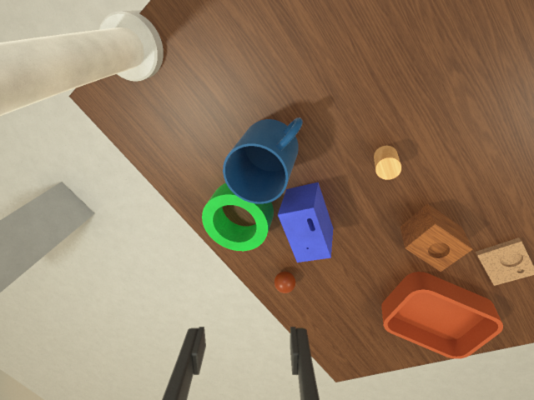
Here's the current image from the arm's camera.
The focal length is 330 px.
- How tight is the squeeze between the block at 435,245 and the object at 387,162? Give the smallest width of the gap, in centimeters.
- About 8.7 centimeters
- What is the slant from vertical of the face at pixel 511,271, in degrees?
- About 89°
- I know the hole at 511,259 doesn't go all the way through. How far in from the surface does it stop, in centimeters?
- About 0.5 centimeters
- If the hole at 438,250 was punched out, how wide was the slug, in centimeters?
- About 2.9 centimeters
